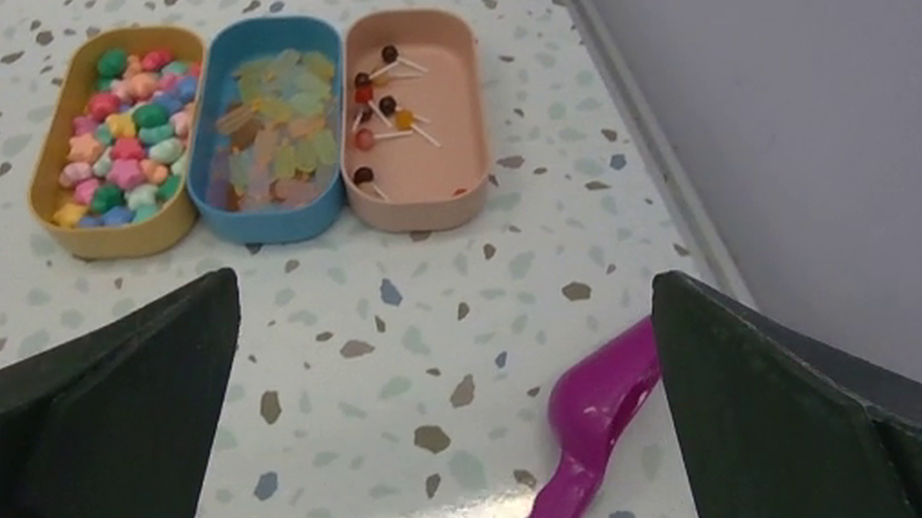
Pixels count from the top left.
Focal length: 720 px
side shift to align with the purple scoop (cm; positive means right): 8.4
end effector to the purple scoop axial (cm): 8.5
